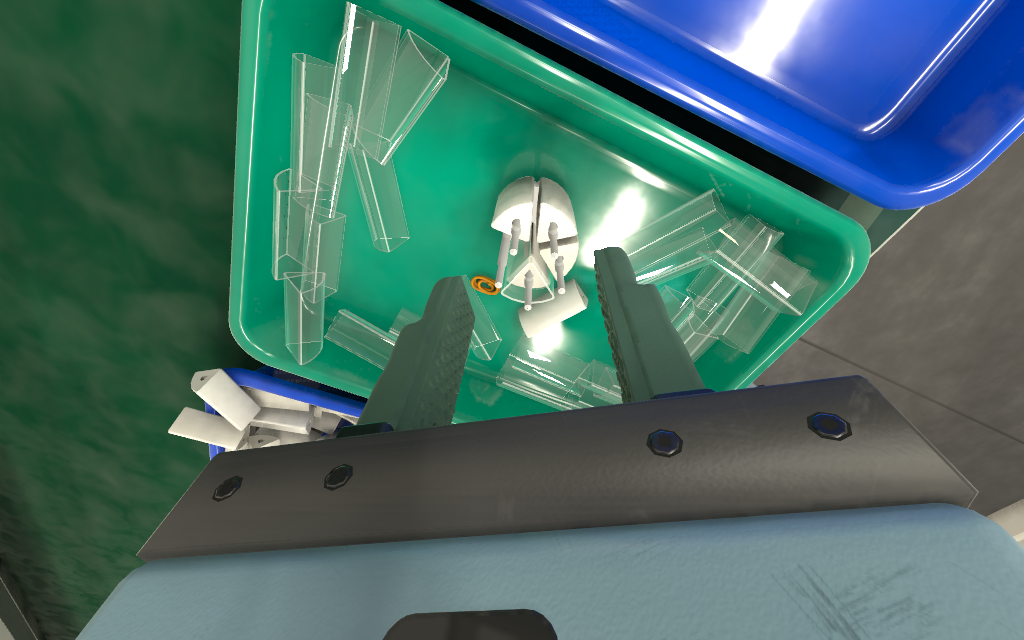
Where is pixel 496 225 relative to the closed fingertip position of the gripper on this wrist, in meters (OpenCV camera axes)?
(-0.014, -0.029, 0.029)

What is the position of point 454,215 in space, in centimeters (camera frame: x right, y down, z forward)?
(-3.3, -5.9, 23.3)

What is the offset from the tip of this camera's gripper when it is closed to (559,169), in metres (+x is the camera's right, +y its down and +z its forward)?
(0.018, -0.067, 0.064)

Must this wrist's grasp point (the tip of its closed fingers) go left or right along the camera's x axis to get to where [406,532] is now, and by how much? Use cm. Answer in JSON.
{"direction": "left", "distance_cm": 2.1}

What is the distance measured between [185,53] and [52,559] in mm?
703

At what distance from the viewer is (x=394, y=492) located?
6.1cm

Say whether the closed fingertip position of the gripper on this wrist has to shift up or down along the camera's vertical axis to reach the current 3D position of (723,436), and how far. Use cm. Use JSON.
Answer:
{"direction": "down", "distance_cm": 2.8}

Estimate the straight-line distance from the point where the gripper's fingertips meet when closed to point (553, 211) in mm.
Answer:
43

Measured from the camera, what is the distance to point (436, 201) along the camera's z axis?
0.752ft

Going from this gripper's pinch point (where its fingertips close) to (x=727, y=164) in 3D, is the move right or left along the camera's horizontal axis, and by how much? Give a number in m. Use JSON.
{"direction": "right", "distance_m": 0.084}

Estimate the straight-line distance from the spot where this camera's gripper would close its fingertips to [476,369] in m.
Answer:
0.156

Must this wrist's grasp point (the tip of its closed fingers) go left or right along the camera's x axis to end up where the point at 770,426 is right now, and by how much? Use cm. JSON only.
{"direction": "right", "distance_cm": 2.8}

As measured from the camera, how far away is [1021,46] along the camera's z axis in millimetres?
161

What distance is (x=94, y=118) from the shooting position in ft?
0.736

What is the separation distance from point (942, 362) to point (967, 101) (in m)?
1.474

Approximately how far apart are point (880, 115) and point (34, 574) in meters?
1.011

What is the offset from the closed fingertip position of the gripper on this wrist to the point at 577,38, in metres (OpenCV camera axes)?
(0.017, -0.092, 0.000)

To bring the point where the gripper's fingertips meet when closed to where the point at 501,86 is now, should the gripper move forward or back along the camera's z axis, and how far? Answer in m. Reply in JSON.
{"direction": "forward", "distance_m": 0.038}

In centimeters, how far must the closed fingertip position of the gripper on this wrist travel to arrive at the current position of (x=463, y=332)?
3.2

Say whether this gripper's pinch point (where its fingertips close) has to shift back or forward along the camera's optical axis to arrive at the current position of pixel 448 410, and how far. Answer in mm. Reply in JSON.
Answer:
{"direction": "back", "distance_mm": 38}
